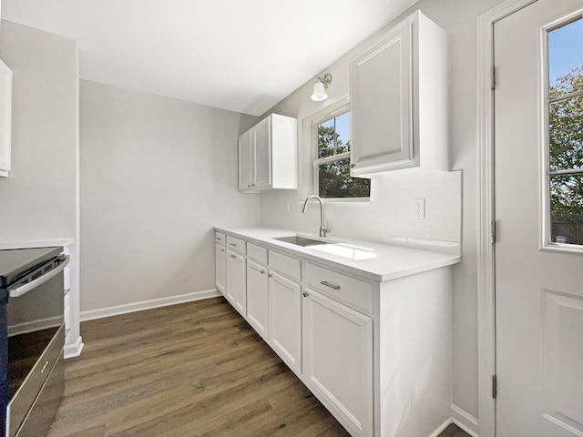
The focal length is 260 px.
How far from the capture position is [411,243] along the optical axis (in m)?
1.71

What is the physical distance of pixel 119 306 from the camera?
2891mm

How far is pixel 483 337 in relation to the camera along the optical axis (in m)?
1.36

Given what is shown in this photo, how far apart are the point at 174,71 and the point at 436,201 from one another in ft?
8.53

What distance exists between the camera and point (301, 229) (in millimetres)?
2879

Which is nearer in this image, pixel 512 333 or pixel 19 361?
pixel 19 361

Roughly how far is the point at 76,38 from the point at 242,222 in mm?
2393

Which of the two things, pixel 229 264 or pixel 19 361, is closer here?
pixel 19 361

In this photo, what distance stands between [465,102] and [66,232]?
2910 millimetres

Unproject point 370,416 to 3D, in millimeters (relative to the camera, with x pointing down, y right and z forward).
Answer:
(891, 355, 1182)

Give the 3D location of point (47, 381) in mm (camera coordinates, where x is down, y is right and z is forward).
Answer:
(813, -1211, 1306)

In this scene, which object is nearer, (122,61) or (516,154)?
(516,154)

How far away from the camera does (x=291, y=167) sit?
9.49ft

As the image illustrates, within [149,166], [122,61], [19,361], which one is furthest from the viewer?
[149,166]

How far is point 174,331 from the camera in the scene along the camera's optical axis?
98.7 inches

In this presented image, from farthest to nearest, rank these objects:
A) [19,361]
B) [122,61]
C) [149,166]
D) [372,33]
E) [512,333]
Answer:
1. [149,166]
2. [122,61]
3. [372,33]
4. [512,333]
5. [19,361]

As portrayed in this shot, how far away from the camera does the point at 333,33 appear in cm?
200

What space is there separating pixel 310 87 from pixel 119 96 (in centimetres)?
207

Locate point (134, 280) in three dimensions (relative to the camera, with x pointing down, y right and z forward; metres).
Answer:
(0.71, -1.78, 2.97)

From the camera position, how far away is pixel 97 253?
9.14ft

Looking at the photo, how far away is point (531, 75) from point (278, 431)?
214 centimetres

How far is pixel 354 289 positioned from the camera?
1247 mm

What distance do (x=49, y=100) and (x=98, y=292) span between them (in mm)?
1884
